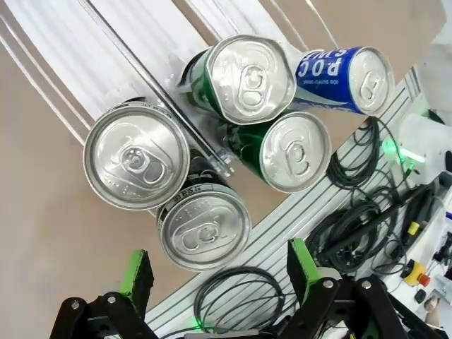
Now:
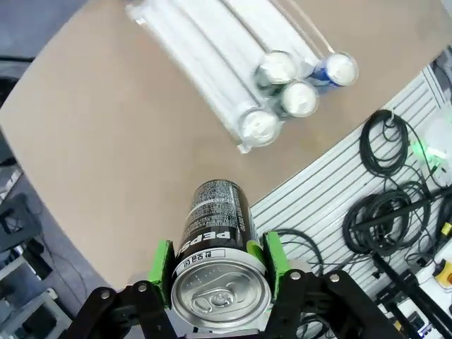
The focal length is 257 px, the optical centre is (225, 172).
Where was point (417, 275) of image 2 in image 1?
[386, 281]
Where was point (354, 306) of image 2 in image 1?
on the gripper
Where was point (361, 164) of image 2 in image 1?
[325, 177]
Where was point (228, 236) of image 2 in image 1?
moved
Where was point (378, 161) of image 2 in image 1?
[346, 170]
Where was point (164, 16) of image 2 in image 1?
out of view
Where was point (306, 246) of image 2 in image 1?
[259, 282]
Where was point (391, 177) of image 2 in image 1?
[360, 187]
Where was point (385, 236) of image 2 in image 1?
[352, 252]
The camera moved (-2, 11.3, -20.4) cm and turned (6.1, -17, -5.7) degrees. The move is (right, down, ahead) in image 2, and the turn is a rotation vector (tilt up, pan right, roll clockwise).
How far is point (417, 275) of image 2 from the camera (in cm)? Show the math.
Same point in image 1: (386, 281)
Lens distortion: too large to triangulate
Depth ≈ 63.9 cm
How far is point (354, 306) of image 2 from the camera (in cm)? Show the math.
Same point in image 1: it moves with the camera, so can't triangulate
Depth ≈ 8.3 cm
